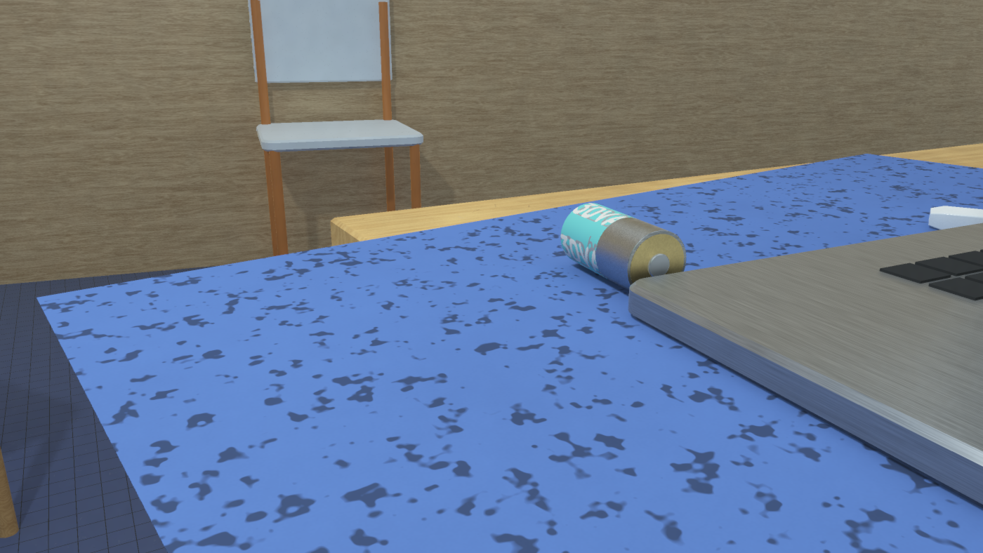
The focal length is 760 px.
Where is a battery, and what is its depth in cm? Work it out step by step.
Location: (620, 245)
Edge pixels: (611, 280), (634, 218)
Size in pixels = √((634 − 611)² + (280 − 218)²) = 66 px
Physical size ≈ 2.5 cm
Depth = focal length × physical size / size in pixels = 760 × 2.5 / 66 = 28.8 cm
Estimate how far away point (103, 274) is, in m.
2.38
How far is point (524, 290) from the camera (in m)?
0.29
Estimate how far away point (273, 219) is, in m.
2.42
